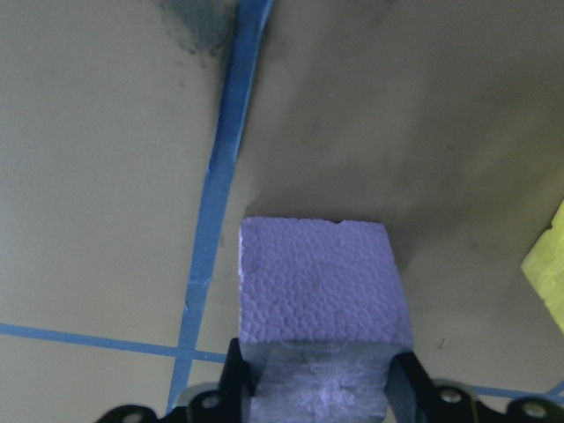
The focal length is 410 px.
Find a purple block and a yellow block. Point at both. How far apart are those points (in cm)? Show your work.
Purple block: pixel (322, 282), depth ≈ 14.3 cm
Yellow block: pixel (543, 263), depth ≈ 17.2 cm
Gap across the image ≈ 9.6 cm
Depth gap = 17.2 - 14.3 = 2.9 cm
Distance = √(gap across the image² + depth gap²) = √(9.6² + 2.9²) = 10.0 cm
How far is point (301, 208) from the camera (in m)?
0.16
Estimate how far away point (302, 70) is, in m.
0.13
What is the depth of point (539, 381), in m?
0.26
